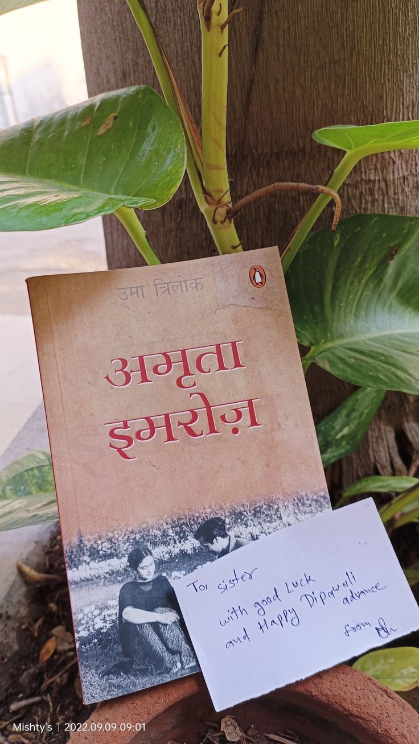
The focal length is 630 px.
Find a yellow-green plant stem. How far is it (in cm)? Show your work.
Pixel: (317, 207)
Edge pixels: (282, 266), (358, 150)
Span in pixels = √((358 - 282)² + (266 - 150)²) = 139 px
Actual span ≈ 7.2 cm
Depth = focal length · actual span / span in pixels = 630 · 7.2 / 139 = 32.6 cm
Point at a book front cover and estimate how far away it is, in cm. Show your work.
Pixel: (169, 445)
Edge pixels: (128, 690), (195, 263)
Span in pixels = √((195 - 128)² + (690 - 263)²) = 432 px
Actual span ≈ 19.2 cm
Depth = focal length · actual span / span in pixels = 630 · 19.2 / 432 = 28.0 cm
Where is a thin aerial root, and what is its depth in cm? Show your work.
Pixel: (288, 188)
Edge pixels: (227, 209), (339, 195)
Span in pixels = √((339 - 227)² + (209 - 195)²) = 113 px
Actual span ≈ 5.2 cm
Depth = focal length · actual span / span in pixels = 630 · 5.2 / 113 = 29.0 cm
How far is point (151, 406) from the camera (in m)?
0.282
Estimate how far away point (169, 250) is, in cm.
43.2
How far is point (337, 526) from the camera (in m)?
0.290
